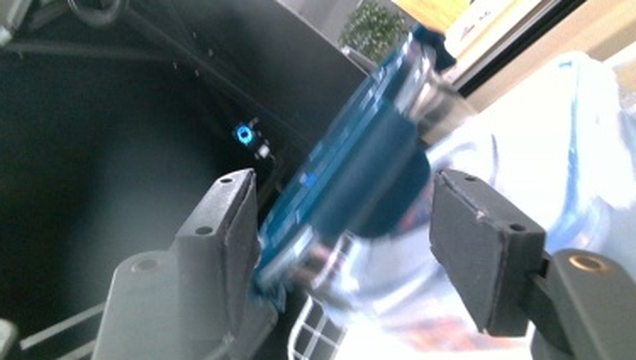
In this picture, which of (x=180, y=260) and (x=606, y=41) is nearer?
(x=180, y=260)

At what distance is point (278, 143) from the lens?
1.536 meters

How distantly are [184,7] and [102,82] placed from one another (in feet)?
1.329

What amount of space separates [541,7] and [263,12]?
83.1 centimetres

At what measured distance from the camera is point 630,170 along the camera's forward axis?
128mm

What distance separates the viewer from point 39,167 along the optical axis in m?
1.145

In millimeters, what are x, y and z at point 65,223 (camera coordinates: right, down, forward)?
(-778, 133, 1115)

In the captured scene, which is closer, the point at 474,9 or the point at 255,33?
the point at 255,33

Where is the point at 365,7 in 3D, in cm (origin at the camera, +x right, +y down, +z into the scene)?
(58.5, -212.0, 450.1)

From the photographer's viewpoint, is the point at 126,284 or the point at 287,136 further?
the point at 287,136

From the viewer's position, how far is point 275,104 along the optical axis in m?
1.475

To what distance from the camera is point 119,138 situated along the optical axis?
128.5cm

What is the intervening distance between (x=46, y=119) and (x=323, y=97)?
94.3 centimetres

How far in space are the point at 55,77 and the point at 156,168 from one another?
18.55 inches

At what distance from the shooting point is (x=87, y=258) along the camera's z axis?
110.2 centimetres

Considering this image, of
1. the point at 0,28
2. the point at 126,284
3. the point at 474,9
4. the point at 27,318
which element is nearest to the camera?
the point at 126,284

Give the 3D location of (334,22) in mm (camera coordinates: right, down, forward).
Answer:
(220, -2039, 4750)

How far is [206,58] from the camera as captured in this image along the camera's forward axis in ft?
4.669

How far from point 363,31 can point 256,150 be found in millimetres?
3592

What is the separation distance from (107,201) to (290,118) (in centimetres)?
72.4

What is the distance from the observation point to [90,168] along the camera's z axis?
1.209m

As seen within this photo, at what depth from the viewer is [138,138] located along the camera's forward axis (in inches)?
51.67

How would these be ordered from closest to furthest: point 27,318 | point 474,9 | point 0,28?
point 27,318 → point 0,28 → point 474,9
